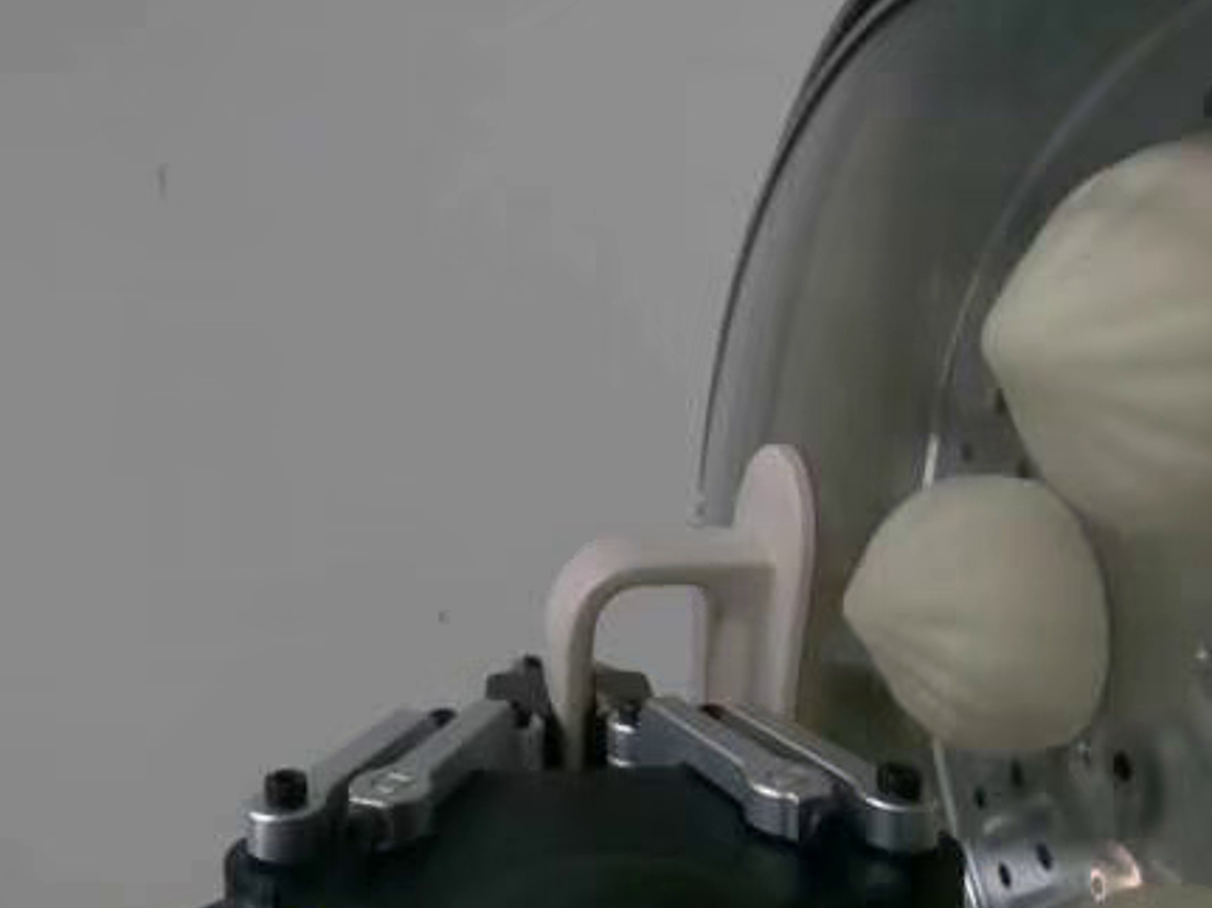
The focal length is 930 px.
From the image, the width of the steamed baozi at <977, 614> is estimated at 2.6 inches.
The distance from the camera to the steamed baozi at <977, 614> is 9.1 inches.
